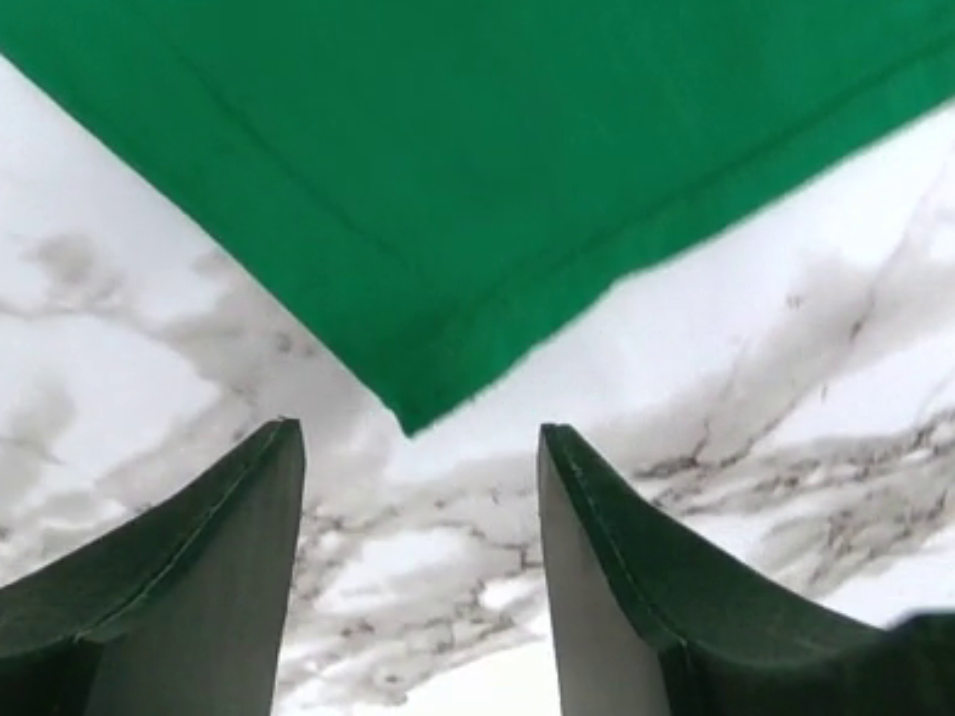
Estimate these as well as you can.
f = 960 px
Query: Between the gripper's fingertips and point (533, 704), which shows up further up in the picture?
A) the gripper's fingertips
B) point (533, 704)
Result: A
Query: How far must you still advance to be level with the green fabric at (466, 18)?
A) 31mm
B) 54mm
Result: B
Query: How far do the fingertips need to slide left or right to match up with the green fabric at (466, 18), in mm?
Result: Right 8mm
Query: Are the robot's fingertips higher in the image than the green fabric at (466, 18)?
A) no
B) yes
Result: A
